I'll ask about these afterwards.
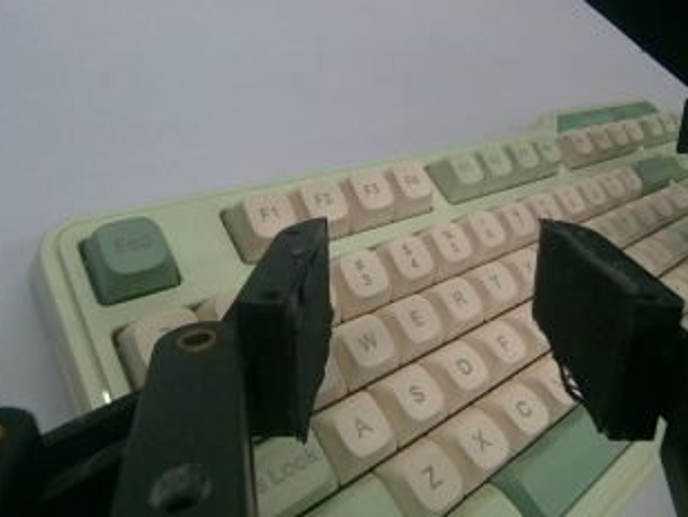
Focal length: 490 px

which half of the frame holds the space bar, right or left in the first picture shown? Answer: right
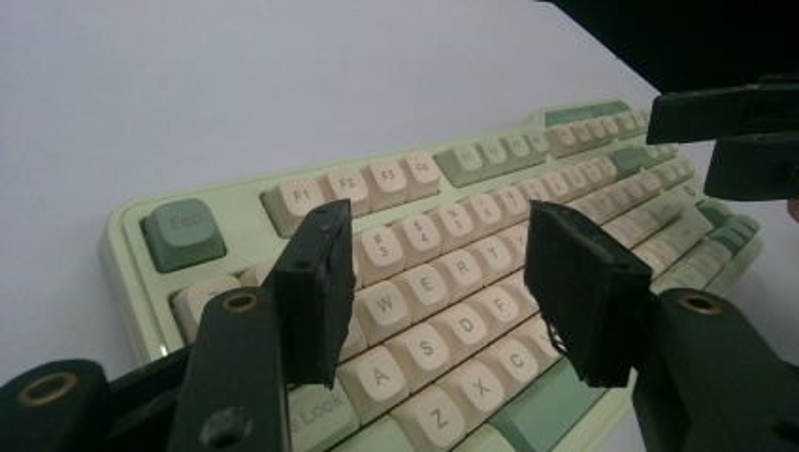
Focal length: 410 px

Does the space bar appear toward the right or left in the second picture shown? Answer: right
